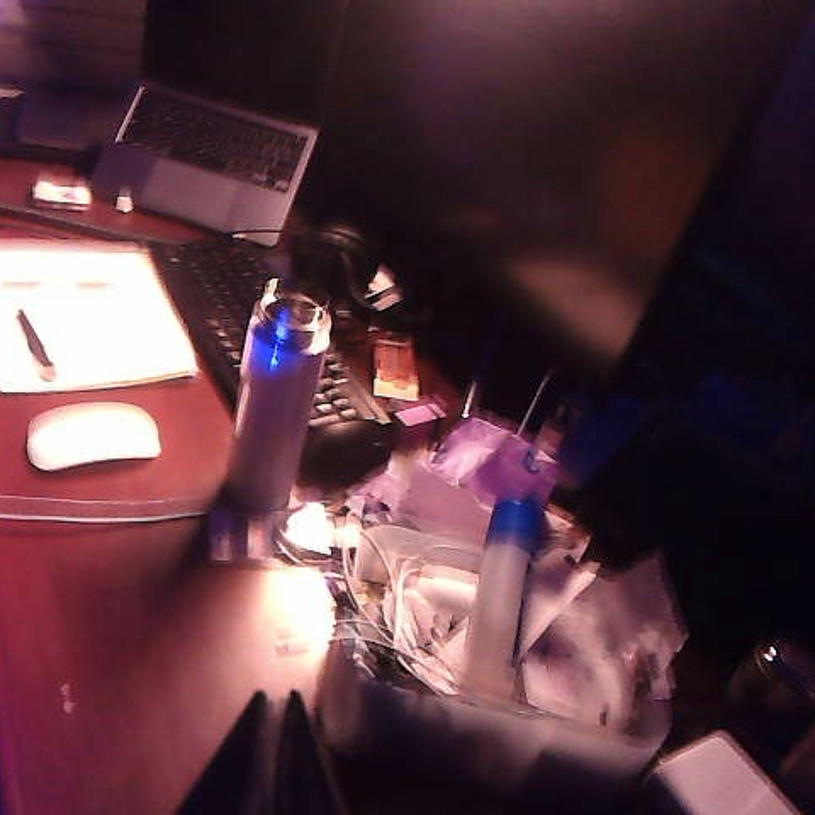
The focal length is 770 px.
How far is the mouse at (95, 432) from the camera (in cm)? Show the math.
Actual size ≈ 12.0 cm
Opposite edges: (28, 442), (155, 424)
Size in the image = √((155 - 28)² + (442 - 424)²) = 128 px
Distance from the camera = focal length · actual size / size in the image = 770 · 12.0 / 128 = 72.2 cm
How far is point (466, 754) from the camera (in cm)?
51.2
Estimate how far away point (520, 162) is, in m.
0.837
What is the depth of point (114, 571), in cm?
62.3
